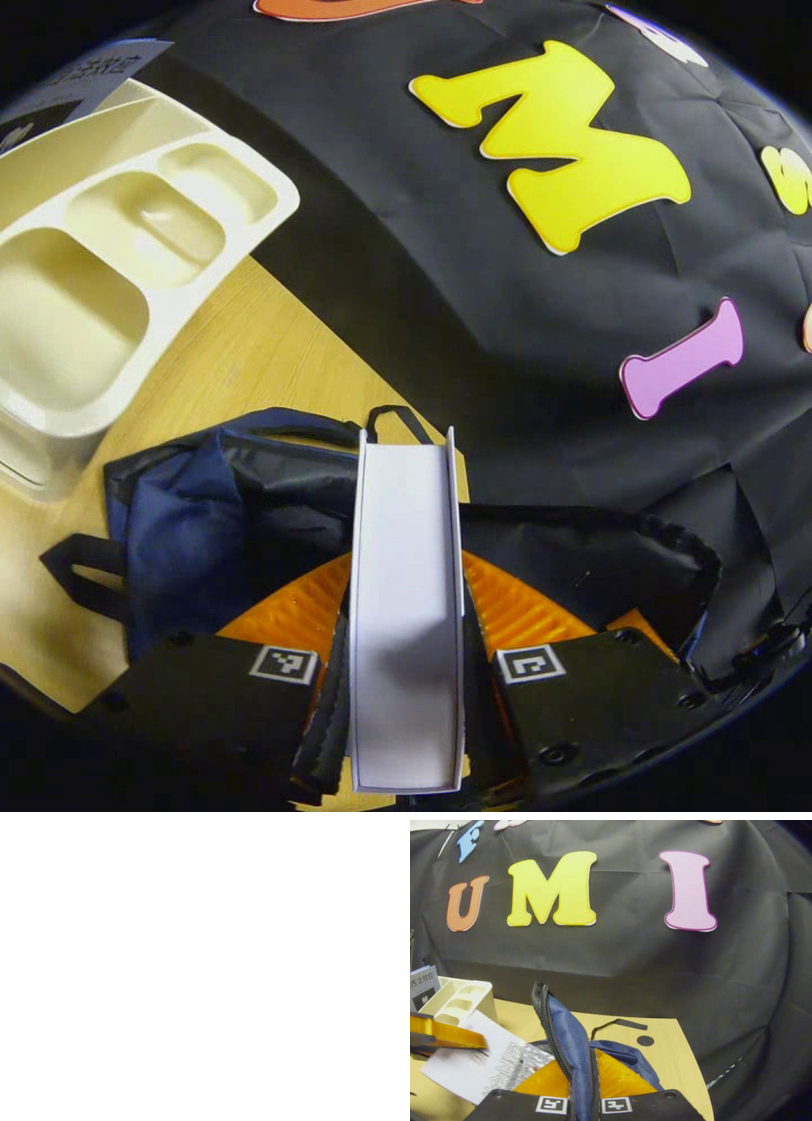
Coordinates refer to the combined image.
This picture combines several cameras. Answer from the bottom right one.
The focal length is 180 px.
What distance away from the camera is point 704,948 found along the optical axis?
50.7cm

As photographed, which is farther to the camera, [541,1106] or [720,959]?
[720,959]

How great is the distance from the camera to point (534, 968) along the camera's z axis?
605 millimetres

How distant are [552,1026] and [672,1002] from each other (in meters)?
0.551

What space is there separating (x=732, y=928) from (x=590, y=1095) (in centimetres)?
60.6

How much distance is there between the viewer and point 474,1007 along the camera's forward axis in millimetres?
315

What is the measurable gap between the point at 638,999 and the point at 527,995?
0.423m

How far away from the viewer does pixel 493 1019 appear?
15.95 inches

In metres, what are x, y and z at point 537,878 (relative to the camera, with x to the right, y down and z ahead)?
(-0.243, -0.384, 0.536)

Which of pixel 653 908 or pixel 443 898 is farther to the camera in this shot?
pixel 443 898

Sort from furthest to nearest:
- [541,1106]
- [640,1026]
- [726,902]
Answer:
[640,1026], [726,902], [541,1106]

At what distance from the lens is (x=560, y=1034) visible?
11.4cm

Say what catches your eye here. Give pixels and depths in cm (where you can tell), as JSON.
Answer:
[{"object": "book", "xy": [422, 985]}, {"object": "shelf", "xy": [460, 996], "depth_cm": 36.2}]

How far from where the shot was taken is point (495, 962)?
62.6 centimetres

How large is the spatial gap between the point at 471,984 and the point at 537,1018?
27.0 cm

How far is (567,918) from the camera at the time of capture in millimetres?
556

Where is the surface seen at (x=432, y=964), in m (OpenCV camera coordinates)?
(-1.076, -0.075, 0.703)

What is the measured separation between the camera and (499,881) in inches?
21.61
